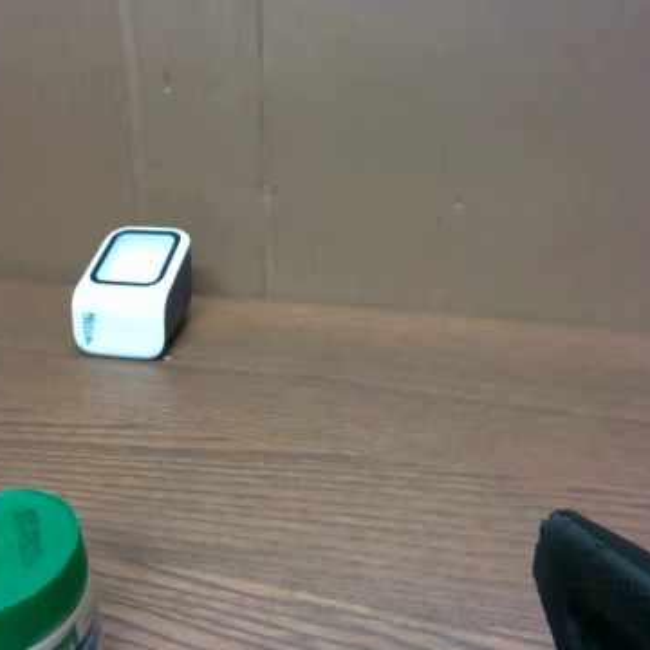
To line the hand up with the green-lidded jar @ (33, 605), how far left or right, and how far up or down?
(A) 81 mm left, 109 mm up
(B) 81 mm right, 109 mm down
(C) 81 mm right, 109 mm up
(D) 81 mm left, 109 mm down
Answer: D
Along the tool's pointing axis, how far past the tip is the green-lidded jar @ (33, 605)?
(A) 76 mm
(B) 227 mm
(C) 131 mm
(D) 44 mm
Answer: A
